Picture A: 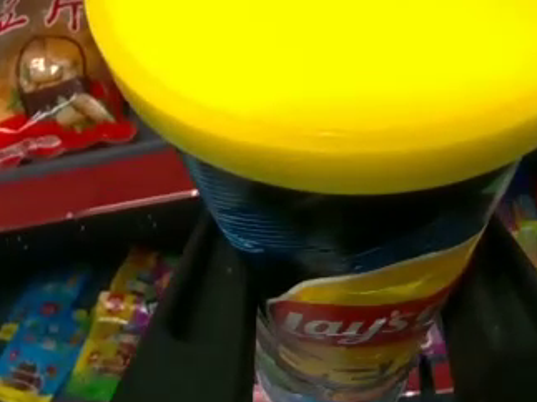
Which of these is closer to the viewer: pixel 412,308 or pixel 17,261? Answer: pixel 412,308
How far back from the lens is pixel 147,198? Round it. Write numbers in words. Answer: forty-four centimetres
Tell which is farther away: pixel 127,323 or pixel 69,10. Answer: pixel 127,323
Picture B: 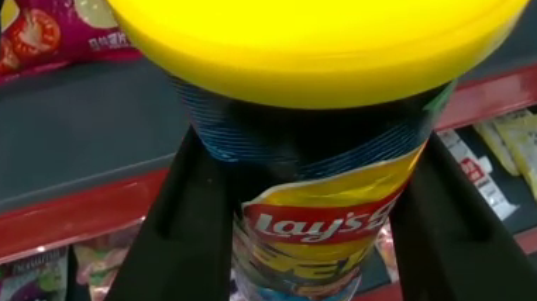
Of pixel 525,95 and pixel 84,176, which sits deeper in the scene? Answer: pixel 525,95
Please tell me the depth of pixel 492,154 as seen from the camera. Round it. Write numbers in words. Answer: eighty-eight centimetres
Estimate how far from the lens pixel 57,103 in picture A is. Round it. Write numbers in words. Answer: forty-five centimetres
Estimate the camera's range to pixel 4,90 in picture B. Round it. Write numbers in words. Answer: forty-five centimetres
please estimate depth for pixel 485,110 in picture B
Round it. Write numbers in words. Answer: forty-two centimetres
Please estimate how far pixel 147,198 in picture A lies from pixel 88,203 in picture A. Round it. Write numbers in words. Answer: five centimetres
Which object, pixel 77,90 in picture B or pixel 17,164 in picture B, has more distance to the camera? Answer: pixel 77,90 in picture B
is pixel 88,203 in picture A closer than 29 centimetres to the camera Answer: nope
